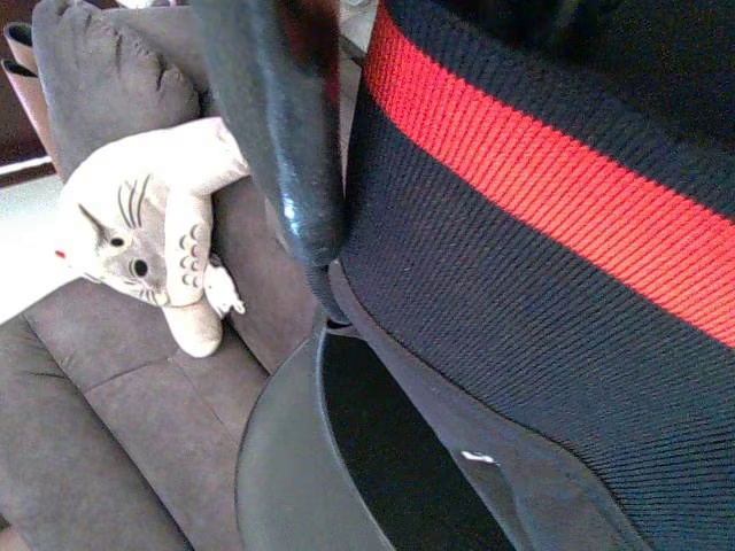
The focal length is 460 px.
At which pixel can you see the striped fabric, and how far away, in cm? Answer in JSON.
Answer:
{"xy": [551, 173], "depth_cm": 6.0}

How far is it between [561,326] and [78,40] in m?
0.74

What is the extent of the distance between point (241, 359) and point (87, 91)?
51.7 centimetres

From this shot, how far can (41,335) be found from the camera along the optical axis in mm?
883

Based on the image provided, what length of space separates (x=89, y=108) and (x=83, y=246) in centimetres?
19.2

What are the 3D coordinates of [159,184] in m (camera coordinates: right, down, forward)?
(-0.291, -0.135, 0.633)

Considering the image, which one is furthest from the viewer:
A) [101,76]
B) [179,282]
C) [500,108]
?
[179,282]

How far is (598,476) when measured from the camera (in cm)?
9.1

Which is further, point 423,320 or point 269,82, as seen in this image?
point 423,320

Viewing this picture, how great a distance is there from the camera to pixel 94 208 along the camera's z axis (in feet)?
2.10

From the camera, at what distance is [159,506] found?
0.80 metres

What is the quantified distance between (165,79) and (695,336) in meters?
0.70

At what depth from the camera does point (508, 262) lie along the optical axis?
7.0 cm

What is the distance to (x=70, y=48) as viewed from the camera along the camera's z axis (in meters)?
0.59

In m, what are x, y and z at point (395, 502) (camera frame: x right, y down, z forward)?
(0.015, 0.125, 0.258)

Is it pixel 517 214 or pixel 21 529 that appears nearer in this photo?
pixel 517 214

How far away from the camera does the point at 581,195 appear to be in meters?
0.06

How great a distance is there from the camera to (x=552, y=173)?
6.0 centimetres
